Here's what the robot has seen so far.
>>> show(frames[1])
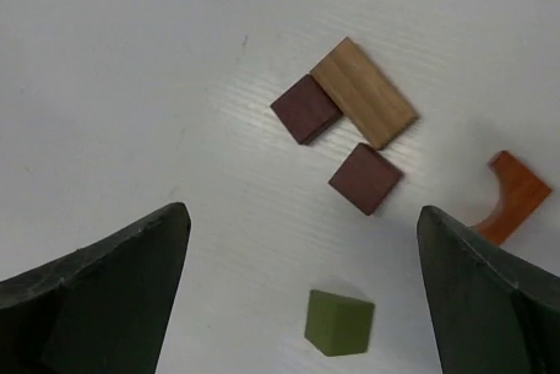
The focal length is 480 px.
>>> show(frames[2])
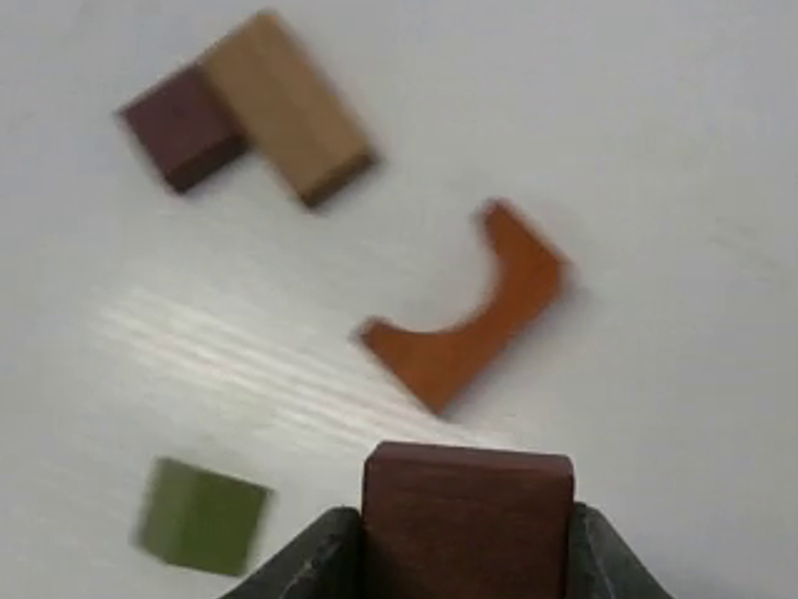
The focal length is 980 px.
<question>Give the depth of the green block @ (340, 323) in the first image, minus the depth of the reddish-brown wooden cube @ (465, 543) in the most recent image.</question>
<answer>5in.</answer>
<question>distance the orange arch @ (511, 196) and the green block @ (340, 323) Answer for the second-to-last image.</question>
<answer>5in.</answer>
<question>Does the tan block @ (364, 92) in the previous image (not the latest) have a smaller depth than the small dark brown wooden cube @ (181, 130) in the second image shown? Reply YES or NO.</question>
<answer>YES.</answer>
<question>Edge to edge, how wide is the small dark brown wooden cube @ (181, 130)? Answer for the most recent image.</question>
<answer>1in.</answer>
